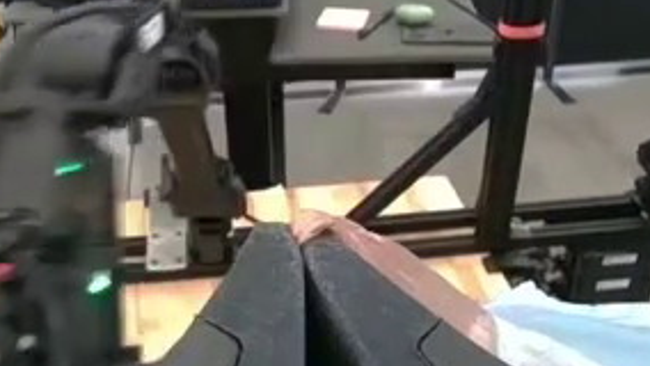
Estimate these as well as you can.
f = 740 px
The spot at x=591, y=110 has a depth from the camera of 112.7 inches.
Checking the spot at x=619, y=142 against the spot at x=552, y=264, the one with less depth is the spot at x=552, y=264.
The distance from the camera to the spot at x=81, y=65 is 13.4 inches.
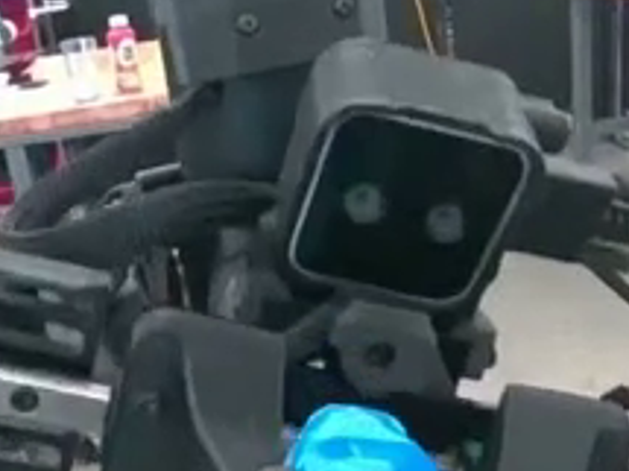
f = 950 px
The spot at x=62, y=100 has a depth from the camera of 94.7 inches.
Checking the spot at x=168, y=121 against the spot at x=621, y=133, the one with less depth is the spot at x=168, y=121.
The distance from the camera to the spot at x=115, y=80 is 99.7 inches.
